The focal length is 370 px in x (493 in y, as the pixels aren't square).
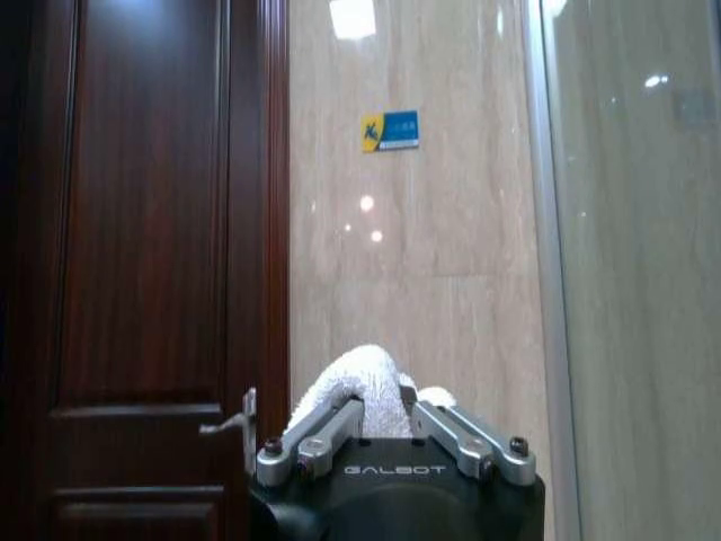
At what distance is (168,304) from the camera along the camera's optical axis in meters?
0.902

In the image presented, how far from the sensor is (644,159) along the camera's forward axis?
72.5cm

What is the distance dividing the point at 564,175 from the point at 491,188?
0.137m

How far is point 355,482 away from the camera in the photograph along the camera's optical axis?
5.07 inches

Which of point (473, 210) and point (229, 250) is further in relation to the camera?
point (229, 250)

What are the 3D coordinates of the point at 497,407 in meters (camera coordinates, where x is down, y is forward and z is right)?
(0.186, 0.709, 0.258)

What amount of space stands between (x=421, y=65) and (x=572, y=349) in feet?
1.744

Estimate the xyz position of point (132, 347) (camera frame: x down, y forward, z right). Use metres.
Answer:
(0.126, 0.898, -0.569)

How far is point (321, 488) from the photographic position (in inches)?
4.97

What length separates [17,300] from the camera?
93.0 cm

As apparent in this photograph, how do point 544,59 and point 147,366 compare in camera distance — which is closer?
point 544,59

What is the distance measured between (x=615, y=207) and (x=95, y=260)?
47.13 inches

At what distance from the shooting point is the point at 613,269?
705 mm

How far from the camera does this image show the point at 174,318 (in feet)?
2.940

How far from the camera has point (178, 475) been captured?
0.854 meters

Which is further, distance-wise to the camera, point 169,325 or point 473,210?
point 169,325

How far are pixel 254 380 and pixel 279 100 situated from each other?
1.574ft

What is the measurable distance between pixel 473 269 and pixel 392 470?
0.644 meters

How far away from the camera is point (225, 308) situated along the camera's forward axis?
88.4 centimetres

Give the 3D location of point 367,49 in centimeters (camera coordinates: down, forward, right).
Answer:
(-38.6, 81.7, 0.9)

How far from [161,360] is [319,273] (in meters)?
0.442
